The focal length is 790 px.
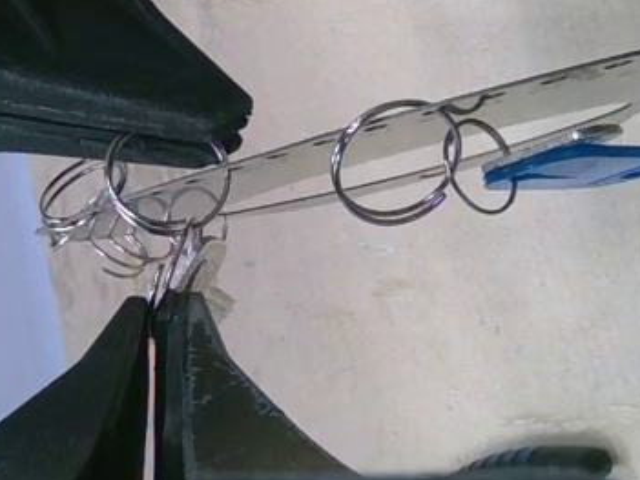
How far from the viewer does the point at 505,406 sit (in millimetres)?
328

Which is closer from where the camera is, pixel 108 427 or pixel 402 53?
pixel 108 427

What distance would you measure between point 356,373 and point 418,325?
0.053m

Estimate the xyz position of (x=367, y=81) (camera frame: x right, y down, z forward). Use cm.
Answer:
(2.1, -7.2, 35.6)

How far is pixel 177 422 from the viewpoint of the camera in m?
0.088

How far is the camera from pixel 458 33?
31.3 centimetres

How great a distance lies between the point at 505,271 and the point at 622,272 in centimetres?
4.6

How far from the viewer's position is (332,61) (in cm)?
37.1

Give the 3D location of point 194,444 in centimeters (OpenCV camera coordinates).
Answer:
(-1.3, 2.1, 8.0)

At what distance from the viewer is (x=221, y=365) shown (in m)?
0.108

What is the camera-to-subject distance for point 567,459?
0.985ft

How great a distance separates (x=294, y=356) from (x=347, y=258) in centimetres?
7.5

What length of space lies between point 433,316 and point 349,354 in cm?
6.3

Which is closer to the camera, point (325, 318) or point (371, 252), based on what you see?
point (371, 252)

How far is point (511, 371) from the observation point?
322 millimetres

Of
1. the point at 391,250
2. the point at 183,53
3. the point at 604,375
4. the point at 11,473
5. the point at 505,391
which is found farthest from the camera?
the point at 391,250

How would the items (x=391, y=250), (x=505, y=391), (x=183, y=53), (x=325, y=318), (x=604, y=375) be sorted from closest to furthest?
(x=183, y=53) < (x=604, y=375) < (x=505, y=391) < (x=391, y=250) < (x=325, y=318)

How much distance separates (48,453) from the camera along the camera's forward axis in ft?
0.243

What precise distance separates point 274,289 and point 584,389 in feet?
0.596

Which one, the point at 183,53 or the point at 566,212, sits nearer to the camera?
the point at 183,53

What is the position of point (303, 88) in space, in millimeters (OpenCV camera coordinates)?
(-9, -75, 389)

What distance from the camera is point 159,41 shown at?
14.8 centimetres
